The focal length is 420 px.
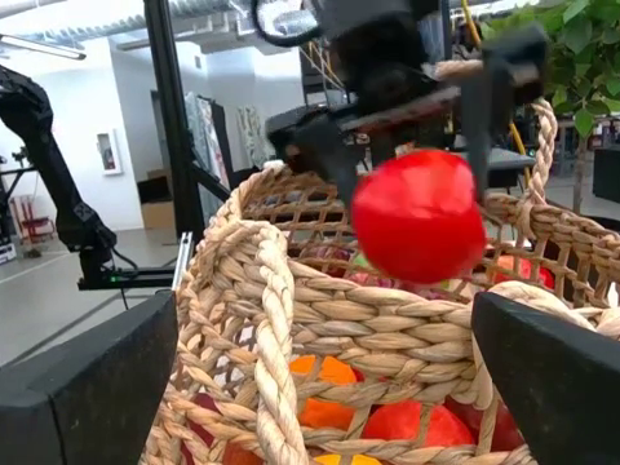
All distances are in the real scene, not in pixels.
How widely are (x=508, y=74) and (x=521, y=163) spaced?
0.865 m

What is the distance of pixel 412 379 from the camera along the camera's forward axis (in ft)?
0.486

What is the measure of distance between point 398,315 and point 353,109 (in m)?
0.191

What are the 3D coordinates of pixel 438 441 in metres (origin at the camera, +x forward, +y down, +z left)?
(0.155, 0.077, -0.047)

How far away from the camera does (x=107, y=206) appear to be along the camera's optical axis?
5131 mm

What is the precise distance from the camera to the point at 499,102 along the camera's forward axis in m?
0.274

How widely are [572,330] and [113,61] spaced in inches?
230.05

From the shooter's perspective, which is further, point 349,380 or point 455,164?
point 455,164

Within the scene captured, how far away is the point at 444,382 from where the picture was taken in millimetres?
147

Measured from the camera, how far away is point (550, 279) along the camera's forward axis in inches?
12.99

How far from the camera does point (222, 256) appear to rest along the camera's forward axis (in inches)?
7.66

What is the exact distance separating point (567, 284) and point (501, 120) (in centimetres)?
12.7

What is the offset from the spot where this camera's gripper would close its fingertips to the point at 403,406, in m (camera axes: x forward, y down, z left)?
(0.054, 0.048, -0.030)

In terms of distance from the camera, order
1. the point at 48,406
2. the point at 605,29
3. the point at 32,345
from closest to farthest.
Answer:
the point at 48,406
the point at 605,29
the point at 32,345

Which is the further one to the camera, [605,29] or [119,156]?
[119,156]

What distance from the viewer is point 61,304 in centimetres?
314.8

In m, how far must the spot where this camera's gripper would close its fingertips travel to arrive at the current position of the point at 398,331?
0.052

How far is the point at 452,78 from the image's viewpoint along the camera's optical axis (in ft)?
0.946

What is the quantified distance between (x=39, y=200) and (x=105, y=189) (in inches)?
29.75

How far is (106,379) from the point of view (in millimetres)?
71

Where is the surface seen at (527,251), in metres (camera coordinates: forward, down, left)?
(0.341, 0.015, -0.173)

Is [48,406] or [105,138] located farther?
[105,138]

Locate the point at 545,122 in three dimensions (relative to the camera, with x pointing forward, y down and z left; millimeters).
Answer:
(332, -86, -183)

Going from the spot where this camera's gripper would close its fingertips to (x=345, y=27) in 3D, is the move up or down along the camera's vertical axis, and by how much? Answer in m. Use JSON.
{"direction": "up", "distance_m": 0.142}

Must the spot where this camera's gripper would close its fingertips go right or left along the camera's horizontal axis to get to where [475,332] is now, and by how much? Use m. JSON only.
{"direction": "right", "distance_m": 0.037}

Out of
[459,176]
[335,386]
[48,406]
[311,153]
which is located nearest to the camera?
[48,406]

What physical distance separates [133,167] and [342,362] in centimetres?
558.1
